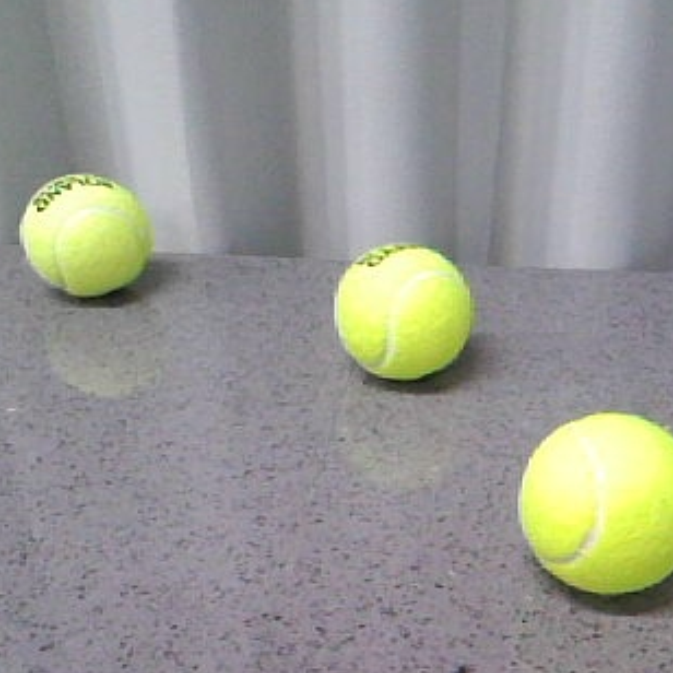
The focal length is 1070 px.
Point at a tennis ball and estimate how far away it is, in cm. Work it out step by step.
Position in the image: (612, 501)
Endpoints: (612, 414), (612, 593)
Size in the image = 593 - 414 = 179 px
Physical size ≈ 6.4 cm
Depth = focal length · physical size / size in the image = 1070 · 6.4 / 179 = 38.3 cm
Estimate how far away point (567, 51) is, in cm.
61.3
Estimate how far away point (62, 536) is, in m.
0.432
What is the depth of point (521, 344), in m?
0.583
